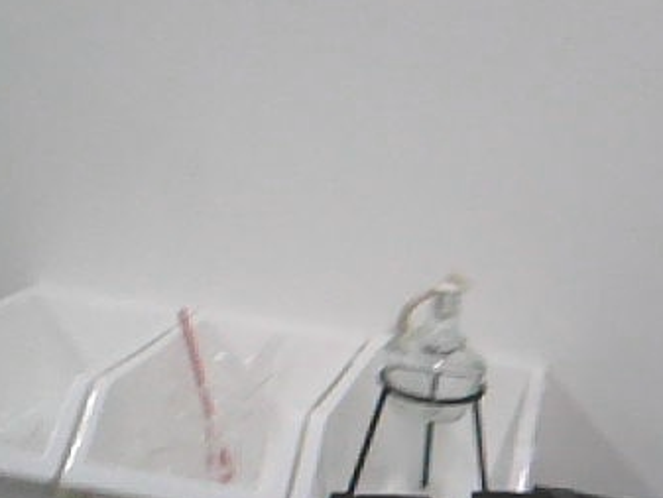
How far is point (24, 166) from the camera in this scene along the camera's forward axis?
0.91 meters

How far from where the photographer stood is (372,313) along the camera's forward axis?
85.2 cm

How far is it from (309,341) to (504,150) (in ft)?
0.79

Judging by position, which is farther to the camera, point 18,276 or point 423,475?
point 18,276

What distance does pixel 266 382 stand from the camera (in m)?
0.84

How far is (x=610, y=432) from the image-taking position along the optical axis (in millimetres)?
814

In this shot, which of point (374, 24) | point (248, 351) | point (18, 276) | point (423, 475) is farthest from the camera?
point (18, 276)

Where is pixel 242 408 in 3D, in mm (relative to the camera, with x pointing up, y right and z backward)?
(-133, -73, -817)

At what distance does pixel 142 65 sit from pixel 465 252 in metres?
0.31

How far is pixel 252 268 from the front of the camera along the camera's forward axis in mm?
874

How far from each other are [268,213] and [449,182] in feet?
0.53

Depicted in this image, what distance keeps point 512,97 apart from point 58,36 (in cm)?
38.8

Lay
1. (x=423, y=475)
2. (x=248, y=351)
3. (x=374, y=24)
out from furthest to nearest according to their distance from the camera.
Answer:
1. (x=248, y=351)
2. (x=374, y=24)
3. (x=423, y=475)

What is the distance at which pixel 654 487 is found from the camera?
2.667ft

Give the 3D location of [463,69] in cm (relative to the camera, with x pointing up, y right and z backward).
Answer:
(14.4, 10.6, -78.7)

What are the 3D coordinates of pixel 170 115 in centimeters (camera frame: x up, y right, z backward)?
(11.3, -13.5, -86.3)

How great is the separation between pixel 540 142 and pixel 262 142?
0.769ft

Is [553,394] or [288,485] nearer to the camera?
[288,485]

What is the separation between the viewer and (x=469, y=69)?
786 mm

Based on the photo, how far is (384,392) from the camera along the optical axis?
2.322 ft

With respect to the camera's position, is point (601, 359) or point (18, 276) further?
point (18, 276)

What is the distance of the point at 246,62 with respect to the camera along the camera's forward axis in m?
0.83

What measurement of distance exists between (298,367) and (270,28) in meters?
0.29
